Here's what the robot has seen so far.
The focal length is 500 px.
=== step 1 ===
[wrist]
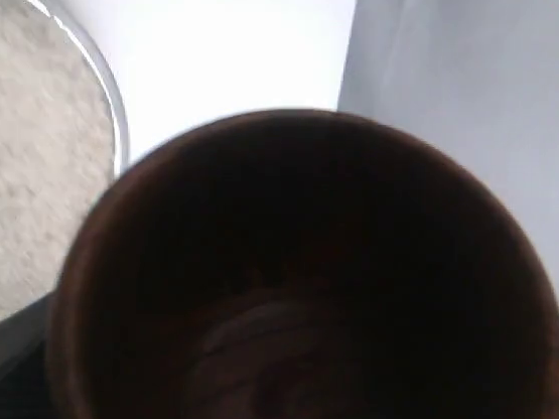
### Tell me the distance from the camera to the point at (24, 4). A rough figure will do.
201 millimetres.

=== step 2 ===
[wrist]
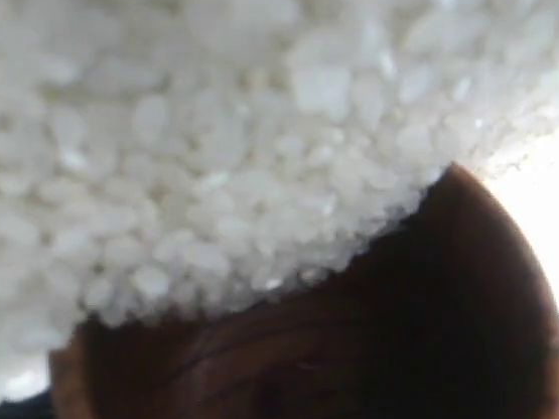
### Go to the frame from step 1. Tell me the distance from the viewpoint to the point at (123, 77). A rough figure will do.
295 millimetres.

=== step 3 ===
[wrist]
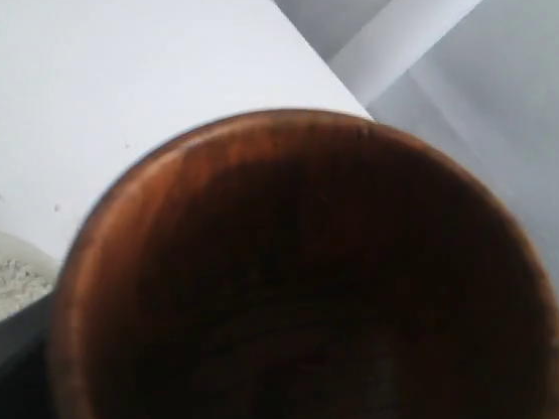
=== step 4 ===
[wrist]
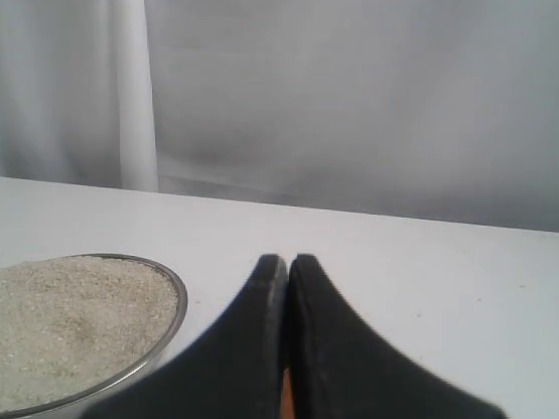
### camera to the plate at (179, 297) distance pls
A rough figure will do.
472 millimetres.

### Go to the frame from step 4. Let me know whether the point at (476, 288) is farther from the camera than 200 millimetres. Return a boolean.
True

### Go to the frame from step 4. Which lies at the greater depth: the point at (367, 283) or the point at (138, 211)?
The point at (138, 211).

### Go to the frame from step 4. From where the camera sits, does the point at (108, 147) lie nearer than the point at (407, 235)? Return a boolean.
False

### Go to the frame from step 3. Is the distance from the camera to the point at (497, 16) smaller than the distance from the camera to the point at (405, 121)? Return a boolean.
True

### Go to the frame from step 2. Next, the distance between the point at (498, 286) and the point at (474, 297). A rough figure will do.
6 millimetres.

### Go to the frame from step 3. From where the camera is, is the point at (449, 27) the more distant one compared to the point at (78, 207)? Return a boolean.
True

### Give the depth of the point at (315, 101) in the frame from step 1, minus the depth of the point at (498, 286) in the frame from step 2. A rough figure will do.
365 millimetres.

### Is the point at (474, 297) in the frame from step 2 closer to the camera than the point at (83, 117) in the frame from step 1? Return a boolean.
True

